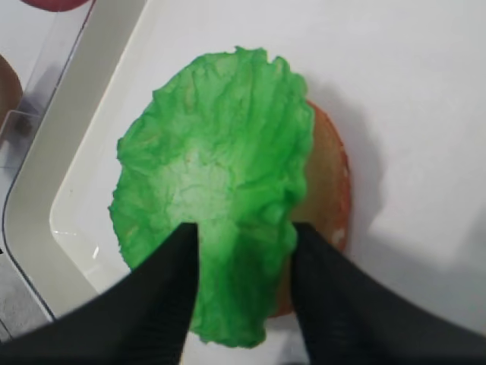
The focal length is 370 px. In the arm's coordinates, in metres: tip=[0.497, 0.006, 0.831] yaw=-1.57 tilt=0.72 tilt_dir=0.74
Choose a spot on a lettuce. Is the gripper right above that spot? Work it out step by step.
Lettuce: pixel (219, 182)
Spot straight below the gripper: (243, 247)
Gap right in the image ≈ -0.002 m
Gap up in the image ≈ 0.020 m
Image right, in the arm's axes = (cos(yaw), sin(yaw)) = (cos(-1.57), sin(-1.57)) = (0.001, -1.000)
Image up, in the arm's axes = (-sin(yaw), cos(yaw)) = (1.000, 0.001)
Move = gap right · image right + gap up · image up = -0.002 · (0.001, -1.000) + 0.020 · (1.000, 0.001) = (0.020, 0.002) m
Goal = tip + move = (0.497, 0.006) + (0.020, 0.002) = (0.517, 0.008) m
Length of the move = √(0.020² + 0.002²) = 0.02010 m
Lined up (within 0.02 m)? 0.02010 ≥ 0.02, so no
